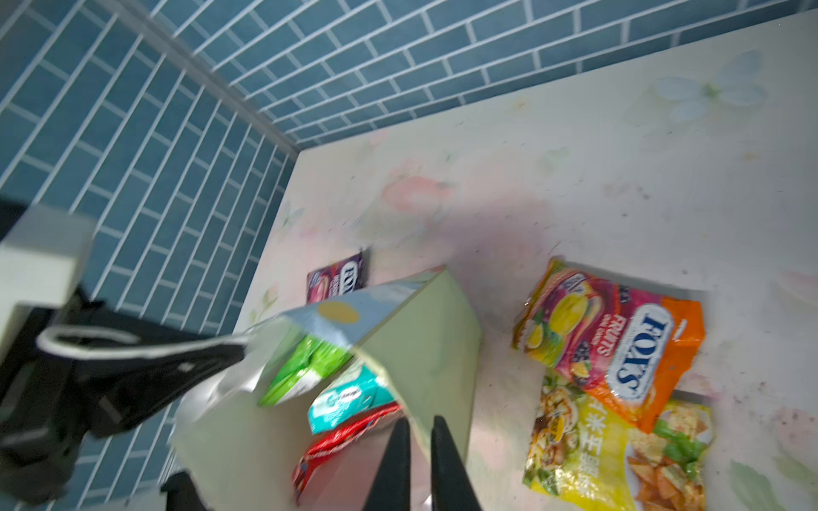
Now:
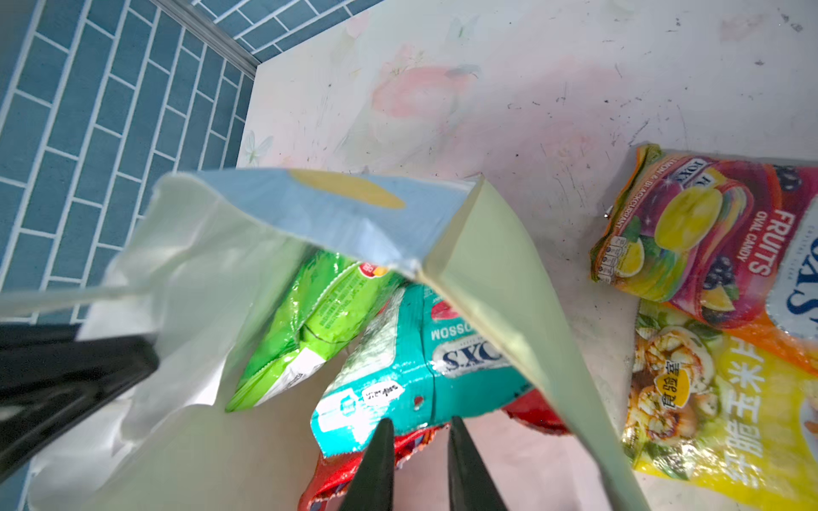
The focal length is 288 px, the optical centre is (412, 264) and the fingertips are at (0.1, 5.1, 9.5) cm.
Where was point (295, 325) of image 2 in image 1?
[307, 353]
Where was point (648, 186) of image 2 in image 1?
[550, 288]
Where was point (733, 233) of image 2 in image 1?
[591, 327]
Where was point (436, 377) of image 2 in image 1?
[378, 386]
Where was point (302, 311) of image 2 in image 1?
[312, 346]
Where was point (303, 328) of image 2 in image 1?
[311, 356]
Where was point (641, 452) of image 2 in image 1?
[535, 476]
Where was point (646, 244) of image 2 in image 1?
[544, 327]
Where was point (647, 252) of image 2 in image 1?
[544, 333]
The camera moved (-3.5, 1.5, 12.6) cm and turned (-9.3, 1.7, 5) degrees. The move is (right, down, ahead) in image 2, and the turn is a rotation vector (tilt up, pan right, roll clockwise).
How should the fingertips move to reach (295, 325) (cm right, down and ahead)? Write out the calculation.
Match in image 1: (307, 353)
Lens distortion: small, but non-square pixels can throw off triangulation
Depth by eye ≈ 14.8 cm
Right of the camera ≈ -6.1 cm
Down from the camera ≈ 2.9 cm
Offset = (right, down, depth) − fingertips = (-6.1, 2.9, 14.8) − (0.1, 5.1, 9.5) = (-6.2, -2.2, 5.3) cm
Between the fingers? no
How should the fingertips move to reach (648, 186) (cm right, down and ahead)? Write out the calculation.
Match in image 1: (550, 288)
Lens distortion: small
With the camera's turn undone = (550, 288) rotated by (9.3, -1.7, -5) degrees = (540, 230)
Disparity in x = 540 − 648 = -108 px
Pixels from centre = 540 − 412 = 128 px
Depth = (focal length × move right − pixels from centre × move ahead) / disparity = (288 × (-3.5) − 128 × 12.6) / (-108) = (-1008 − 1612.8) / (-108) = -2620.8 / (-108) = 24.3 cm
Right of the camera ≈ 20.0 cm
Down from the camera ≈ -6.2 cm
Offset = (right, down, depth) − fingertips = (20.0, -6.2, 24.3) − (0.1, 5.1, 9.5) = (19.9, -11.3, 14.8) cm
Between the fingers? no
